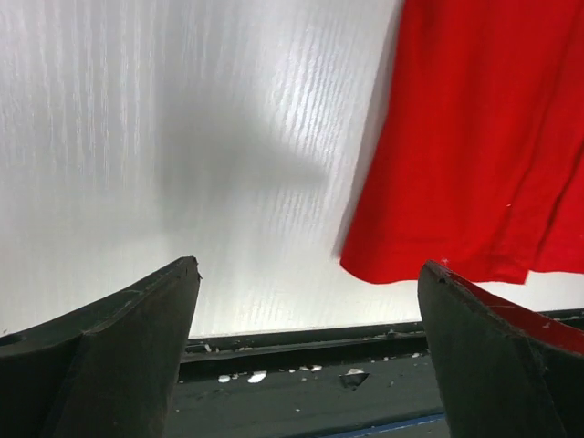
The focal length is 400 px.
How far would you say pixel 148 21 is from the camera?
0.135 m

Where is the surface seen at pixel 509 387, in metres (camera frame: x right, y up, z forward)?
(0.045, -0.035, 0.079)

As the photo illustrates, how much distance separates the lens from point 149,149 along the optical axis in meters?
0.153

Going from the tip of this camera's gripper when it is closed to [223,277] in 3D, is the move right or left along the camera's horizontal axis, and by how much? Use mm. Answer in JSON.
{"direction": "left", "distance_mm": 37}

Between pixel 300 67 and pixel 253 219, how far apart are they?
6.8cm

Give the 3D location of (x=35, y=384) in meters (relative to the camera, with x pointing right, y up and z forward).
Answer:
(-0.041, -0.026, 0.064)

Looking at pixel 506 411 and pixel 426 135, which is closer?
pixel 506 411

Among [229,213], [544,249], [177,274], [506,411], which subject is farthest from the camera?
[544,249]

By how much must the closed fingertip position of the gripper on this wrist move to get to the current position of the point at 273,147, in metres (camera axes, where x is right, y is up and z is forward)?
(-0.012, 0.050, 0.018)

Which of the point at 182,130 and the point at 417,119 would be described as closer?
the point at 182,130

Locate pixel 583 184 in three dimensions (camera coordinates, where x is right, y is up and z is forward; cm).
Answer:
(18.0, 2.1, 23.5)

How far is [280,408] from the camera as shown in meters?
0.236

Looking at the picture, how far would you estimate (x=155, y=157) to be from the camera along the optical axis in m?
0.155

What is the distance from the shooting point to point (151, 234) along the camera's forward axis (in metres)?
0.168

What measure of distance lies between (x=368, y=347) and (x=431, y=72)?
0.530 feet

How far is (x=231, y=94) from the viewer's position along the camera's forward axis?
15.3 centimetres

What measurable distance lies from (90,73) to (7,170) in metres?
0.046

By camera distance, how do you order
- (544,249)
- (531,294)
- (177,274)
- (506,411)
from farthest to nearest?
(531,294), (544,249), (177,274), (506,411)

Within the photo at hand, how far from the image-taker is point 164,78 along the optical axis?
0.472 feet

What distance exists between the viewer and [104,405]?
0.277 feet

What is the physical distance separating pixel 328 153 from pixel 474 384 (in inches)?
4.36

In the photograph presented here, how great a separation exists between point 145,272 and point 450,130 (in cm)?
15.6

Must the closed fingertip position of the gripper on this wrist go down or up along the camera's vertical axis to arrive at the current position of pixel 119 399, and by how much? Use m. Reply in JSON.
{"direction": "down", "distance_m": 0.022}

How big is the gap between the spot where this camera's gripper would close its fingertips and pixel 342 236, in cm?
5.5

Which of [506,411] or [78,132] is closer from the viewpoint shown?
[506,411]

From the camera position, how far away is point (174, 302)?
0.414 ft

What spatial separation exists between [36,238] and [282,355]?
0.443 ft
